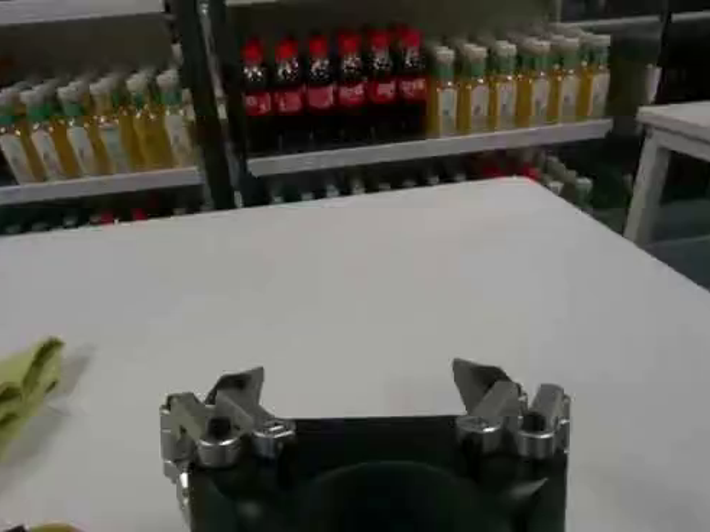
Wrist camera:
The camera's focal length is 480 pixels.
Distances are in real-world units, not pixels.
The direct distance between the spot at (31, 74) and the spot at (511, 64) works out to 1212 millimeters.
Measured point to point, the spot at (621, 395) and the spot at (634, 466) are 58 millimeters apart.
Of the spot at (621, 395) and the spot at (245, 127), the more remote from the camera is the spot at (245, 127).
